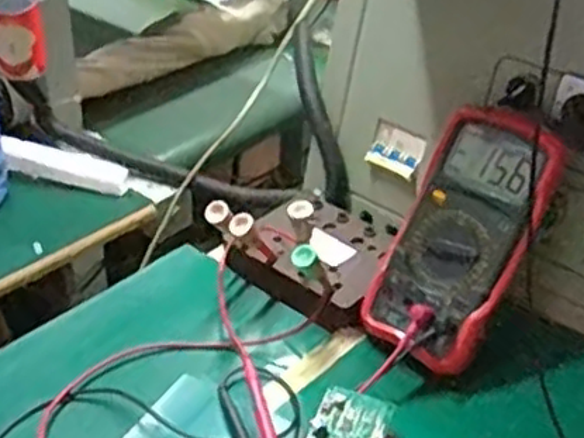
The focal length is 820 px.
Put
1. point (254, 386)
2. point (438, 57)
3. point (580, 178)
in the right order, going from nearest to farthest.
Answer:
1. point (254, 386)
2. point (580, 178)
3. point (438, 57)

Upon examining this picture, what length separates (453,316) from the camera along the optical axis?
23.95 inches

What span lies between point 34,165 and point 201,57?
35.2 cm

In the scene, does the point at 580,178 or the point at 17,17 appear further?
the point at 17,17

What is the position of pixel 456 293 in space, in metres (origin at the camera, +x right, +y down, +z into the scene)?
(0.124, 0.056, 0.613)

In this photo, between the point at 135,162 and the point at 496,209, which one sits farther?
the point at 135,162

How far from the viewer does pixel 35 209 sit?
33.56 inches

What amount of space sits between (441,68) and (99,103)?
1.676 ft

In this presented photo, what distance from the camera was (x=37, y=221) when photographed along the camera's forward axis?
0.843 metres

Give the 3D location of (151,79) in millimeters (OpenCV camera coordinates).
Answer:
(-188, -186, 1105)

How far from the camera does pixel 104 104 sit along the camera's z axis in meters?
1.059

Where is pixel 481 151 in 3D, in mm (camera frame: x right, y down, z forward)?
(146, -52, 630)

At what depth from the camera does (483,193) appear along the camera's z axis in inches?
24.51

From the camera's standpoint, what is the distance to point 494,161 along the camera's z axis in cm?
62.3

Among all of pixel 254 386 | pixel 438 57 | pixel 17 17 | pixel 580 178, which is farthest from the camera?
pixel 17 17

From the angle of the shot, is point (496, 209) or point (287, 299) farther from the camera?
point (287, 299)

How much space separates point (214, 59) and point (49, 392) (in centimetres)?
68.7

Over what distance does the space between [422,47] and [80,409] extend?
0.412 m

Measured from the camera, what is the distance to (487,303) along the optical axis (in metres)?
0.601

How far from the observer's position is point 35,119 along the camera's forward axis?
97.1cm

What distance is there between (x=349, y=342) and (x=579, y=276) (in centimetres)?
19.0

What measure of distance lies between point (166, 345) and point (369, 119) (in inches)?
11.13

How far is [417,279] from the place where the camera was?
24.88 inches
